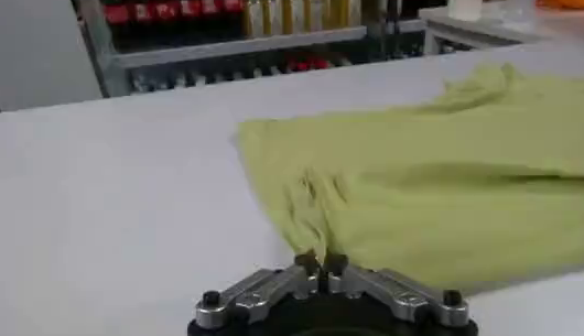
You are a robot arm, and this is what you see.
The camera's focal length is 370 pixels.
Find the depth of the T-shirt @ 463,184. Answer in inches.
Depth: 11.6 in.
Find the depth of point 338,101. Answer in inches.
Depth: 19.3 in.
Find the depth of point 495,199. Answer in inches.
Depth: 10.9 in.
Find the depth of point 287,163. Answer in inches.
Depth: 13.6 in.
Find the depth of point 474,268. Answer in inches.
Depth: 8.6 in.
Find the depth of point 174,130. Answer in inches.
Depth: 17.3 in.
